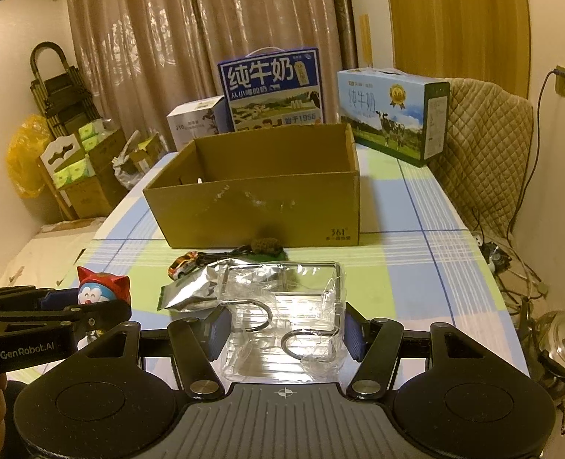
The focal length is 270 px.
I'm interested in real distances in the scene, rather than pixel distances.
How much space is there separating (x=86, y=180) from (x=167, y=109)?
79.4 centimetres

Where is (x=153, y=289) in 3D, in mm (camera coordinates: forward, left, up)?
(409, 210, -96)

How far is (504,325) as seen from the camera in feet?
0.83

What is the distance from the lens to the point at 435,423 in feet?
0.13

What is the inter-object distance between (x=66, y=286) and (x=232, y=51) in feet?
4.95

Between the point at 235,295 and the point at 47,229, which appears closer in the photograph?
the point at 235,295

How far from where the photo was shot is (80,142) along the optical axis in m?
1.31

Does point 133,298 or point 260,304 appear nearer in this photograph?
point 260,304

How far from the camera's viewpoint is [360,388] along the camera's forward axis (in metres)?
0.06

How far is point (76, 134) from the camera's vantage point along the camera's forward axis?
1.29 metres

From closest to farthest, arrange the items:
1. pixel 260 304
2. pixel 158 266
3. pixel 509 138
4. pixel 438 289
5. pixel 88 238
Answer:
1. pixel 260 304
2. pixel 438 289
3. pixel 158 266
4. pixel 509 138
5. pixel 88 238

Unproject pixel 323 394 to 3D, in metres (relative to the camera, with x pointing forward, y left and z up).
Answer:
(0.054, -0.009, -0.037)

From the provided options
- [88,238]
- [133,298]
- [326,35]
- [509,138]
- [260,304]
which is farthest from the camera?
[326,35]

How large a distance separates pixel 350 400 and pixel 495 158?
0.94 m

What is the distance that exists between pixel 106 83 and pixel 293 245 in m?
2.00

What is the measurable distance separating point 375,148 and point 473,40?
49.3 centimetres

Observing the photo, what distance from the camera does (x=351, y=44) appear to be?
4.015 feet

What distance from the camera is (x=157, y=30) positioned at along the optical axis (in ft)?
4.13

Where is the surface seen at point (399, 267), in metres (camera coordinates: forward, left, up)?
(0.371, -0.169, -0.054)

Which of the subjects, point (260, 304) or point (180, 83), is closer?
point (260, 304)

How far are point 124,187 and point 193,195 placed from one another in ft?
3.83

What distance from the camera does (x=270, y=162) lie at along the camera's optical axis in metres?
0.58

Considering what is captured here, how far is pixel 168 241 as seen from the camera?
1.555 feet
